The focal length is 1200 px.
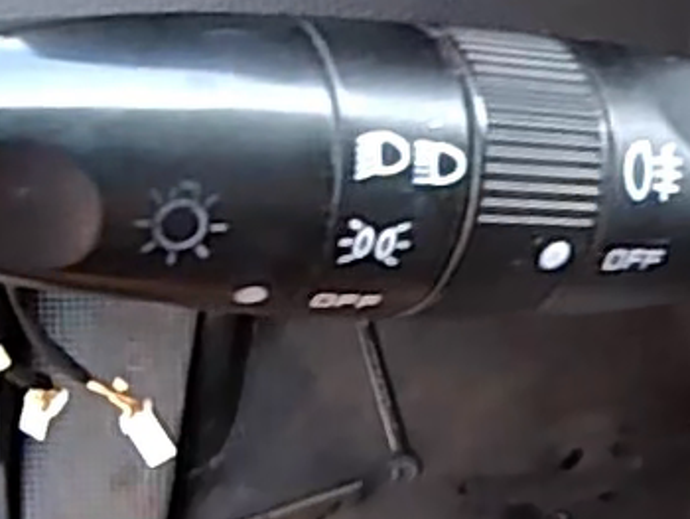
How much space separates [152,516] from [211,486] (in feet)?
0.245

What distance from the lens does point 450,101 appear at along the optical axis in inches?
4.22

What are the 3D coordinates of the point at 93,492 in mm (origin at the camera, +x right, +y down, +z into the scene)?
(-162, 150, 754)

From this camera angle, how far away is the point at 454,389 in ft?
2.943

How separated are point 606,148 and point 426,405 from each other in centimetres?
78.8

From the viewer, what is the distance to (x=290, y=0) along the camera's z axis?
0.221 metres

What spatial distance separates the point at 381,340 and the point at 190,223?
0.809m

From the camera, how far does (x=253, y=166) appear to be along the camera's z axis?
9.9cm

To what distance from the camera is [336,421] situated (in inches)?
34.38

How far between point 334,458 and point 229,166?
78.3cm

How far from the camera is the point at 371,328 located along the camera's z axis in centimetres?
89.6

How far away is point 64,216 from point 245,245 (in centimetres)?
1.5

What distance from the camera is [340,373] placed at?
88.2 centimetres

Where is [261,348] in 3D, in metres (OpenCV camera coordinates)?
(-0.062, 0.066, 0.892)

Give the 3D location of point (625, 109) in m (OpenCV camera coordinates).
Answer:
(0.026, -0.013, 0.116)

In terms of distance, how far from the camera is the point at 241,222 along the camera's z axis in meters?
0.099

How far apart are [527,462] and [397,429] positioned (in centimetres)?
9.9

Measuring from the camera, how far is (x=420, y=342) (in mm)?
905
